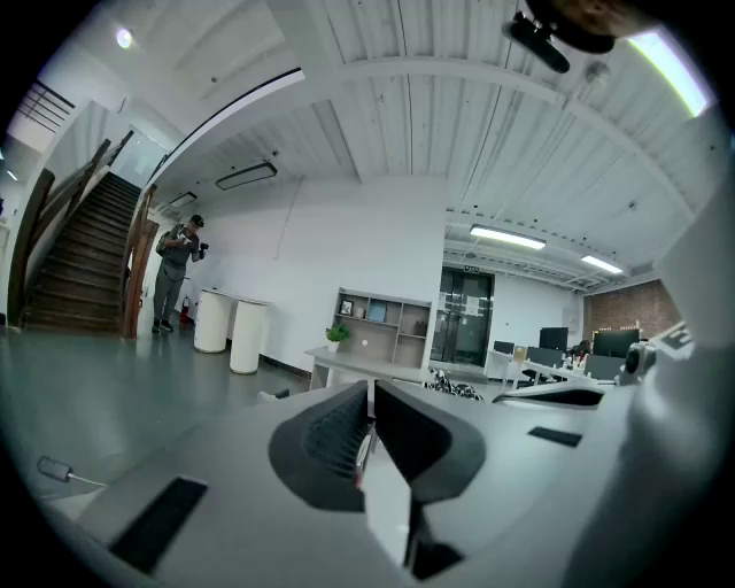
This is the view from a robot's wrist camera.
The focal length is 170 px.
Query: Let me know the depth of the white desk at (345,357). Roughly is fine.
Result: 1.4 metres
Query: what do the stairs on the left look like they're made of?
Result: dark wood
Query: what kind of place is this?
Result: an indoor office or studio space
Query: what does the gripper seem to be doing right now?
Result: it seems to be holding a thin, pale, flat piece between its black jaws.
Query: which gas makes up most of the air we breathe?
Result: nitrogen
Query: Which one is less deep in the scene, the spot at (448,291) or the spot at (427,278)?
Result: the spot at (427,278)
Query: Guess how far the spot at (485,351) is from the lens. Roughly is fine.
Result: 3.5 metres
